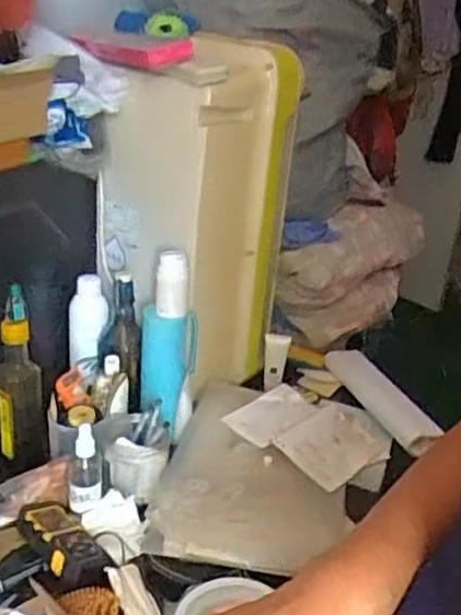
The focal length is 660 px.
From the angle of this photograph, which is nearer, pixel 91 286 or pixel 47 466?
pixel 47 466

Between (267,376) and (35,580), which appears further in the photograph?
(267,376)

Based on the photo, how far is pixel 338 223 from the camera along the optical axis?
128.5 centimetres

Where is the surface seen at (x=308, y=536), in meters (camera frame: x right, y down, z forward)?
(0.095, 0.280, 0.802)

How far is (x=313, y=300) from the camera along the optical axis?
1217mm

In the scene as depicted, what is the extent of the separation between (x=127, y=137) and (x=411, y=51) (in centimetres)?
107.3

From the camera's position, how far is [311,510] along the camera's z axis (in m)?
0.830

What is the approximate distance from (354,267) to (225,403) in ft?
1.279

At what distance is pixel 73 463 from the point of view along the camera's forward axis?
85.7 cm

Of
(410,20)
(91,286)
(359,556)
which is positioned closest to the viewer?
(359,556)

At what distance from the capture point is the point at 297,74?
983 mm

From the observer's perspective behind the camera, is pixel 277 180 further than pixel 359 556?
Yes

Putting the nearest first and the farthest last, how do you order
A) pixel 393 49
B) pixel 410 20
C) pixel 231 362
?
pixel 231 362 → pixel 393 49 → pixel 410 20

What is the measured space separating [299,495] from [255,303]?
14.87 inches

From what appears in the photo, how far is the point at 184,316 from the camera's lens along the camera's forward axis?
3.152ft

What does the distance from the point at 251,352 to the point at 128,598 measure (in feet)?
1.640

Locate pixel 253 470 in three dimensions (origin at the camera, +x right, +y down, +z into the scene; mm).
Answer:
(31, 218, 887)

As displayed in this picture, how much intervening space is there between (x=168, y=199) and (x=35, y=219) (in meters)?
0.206

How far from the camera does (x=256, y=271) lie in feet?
3.611

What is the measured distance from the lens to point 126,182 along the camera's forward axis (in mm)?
1002

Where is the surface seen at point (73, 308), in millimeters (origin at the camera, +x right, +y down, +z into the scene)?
(-235, 1, 1015)

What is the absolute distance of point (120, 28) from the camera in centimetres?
106.0

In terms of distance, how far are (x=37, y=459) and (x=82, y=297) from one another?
243mm
